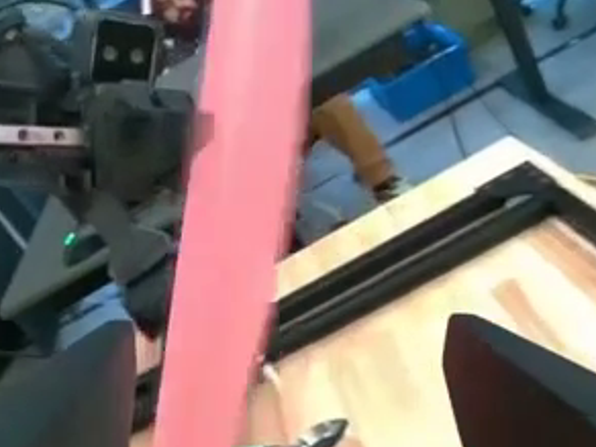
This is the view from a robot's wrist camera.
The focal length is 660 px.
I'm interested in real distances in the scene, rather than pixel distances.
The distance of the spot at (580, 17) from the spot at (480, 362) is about 381.4 cm.
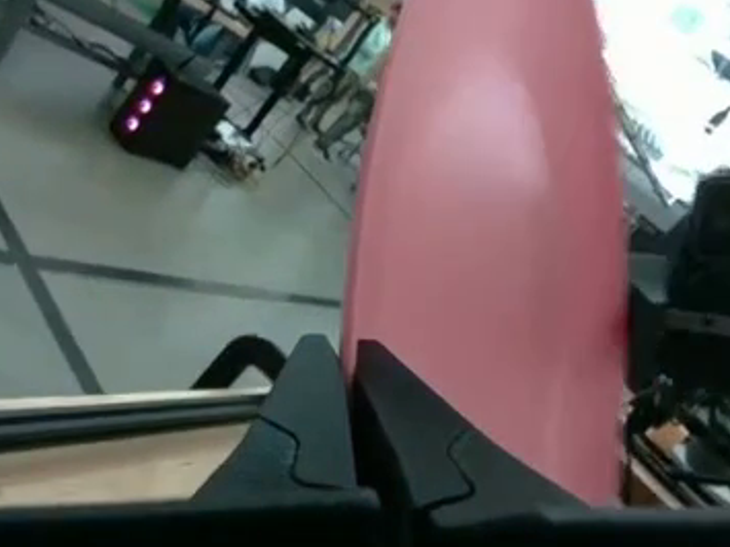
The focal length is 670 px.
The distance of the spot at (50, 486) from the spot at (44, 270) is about 190.9 cm.
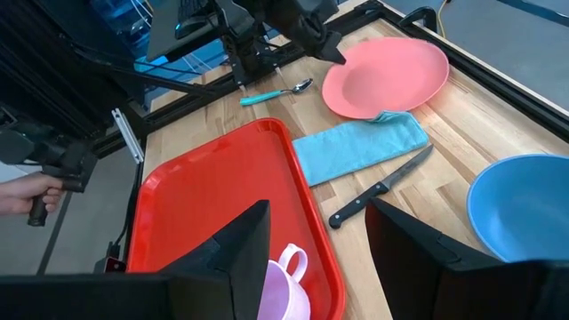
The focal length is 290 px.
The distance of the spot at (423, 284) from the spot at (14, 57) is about 328.9 cm.
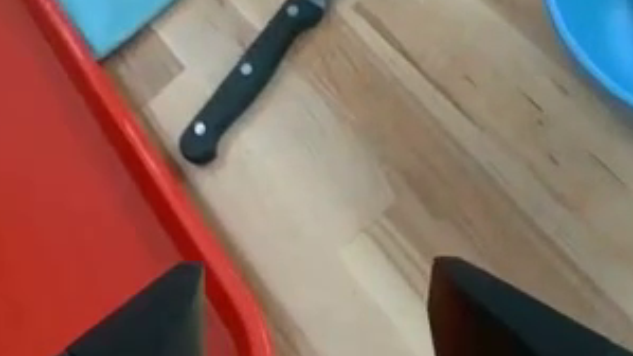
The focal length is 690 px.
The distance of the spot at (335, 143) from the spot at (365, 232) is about 4.8 cm.
